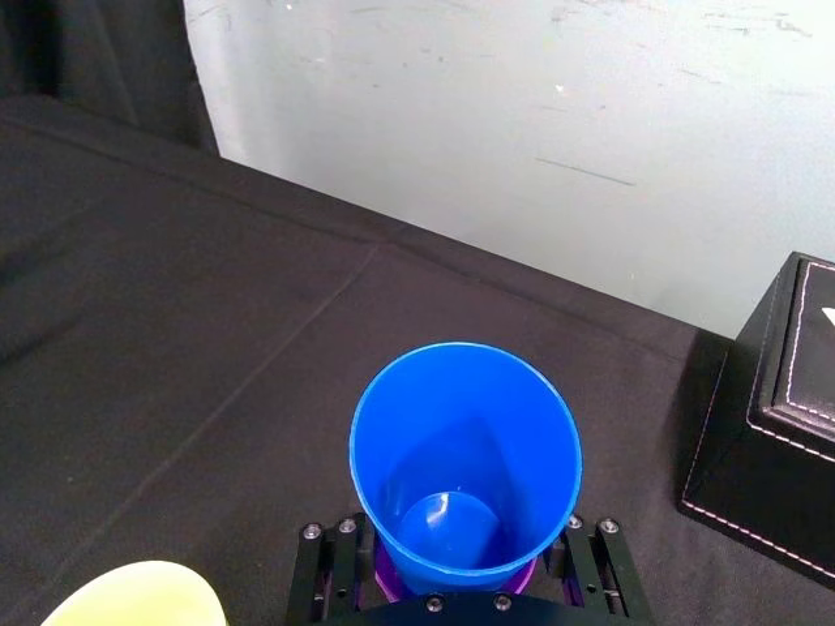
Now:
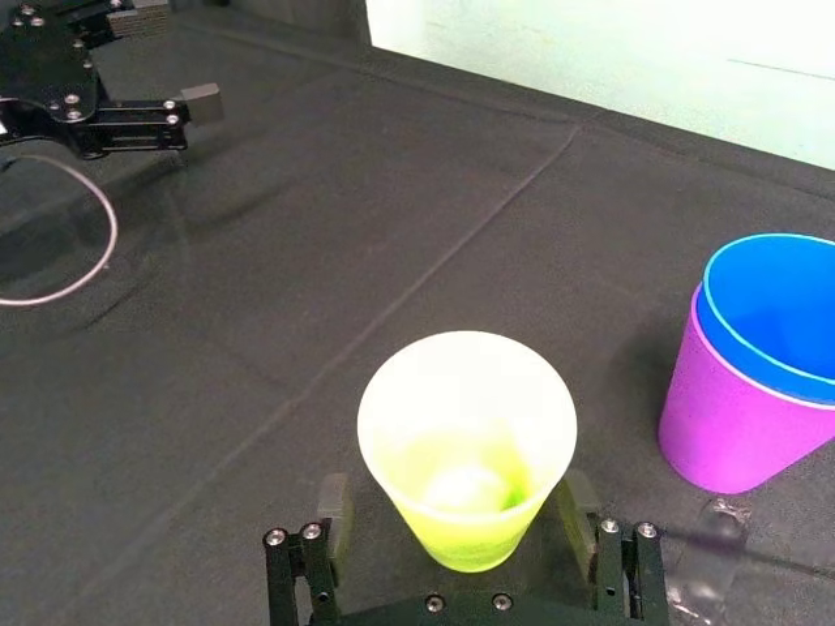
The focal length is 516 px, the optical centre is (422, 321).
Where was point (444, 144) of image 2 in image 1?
[248, 266]
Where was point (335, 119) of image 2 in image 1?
[144, 237]
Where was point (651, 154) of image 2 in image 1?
[440, 275]
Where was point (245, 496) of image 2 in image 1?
out of view
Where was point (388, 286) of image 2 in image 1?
[163, 440]
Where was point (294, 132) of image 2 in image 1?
[97, 254]
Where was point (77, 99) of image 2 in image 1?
out of view
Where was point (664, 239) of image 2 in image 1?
hidden
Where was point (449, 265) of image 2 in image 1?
[228, 411]
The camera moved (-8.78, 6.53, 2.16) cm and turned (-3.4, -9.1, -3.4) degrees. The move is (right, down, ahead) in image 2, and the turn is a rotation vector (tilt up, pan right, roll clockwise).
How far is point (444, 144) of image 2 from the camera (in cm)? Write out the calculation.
In image 1: (248, 266)
Lens distortion: small
Corrected for the turn = (248, 266) rotated by (3.4, 9.1, 3.4) degrees = (339, 230)
Parallax in x = 339 − 444 = -105 px
Pixels from centre = 339 − 422 = -83 px
Depth = (focal length × move right − pixels from centre × move ahead) / parallax = (516 × (-8.78) − (-83) × 2.16) / (-105) = (-4530.48 − (-179.28)) / (-105) = -4351.2 / (-105) = 41.4 cm
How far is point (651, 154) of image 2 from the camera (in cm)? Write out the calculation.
In image 1: (440, 275)
Lens distortion: small
Corrected for the turn = (440, 275) rotated by (3.4, 9.1, 3.4) degrees = (527, 246)
Parallax in x = 527 − 651 = -124 px
Pixels from centre = 527 − 422 = 105 px
Depth = (focal length × move right − pixels from centre × move ahead) / parallax = (516 × (-8.78) − 105 × 2.16) / (-124) = (-4530.48 − 226.8) / (-124) = -4757.28 / (-124) = 38.4 cm
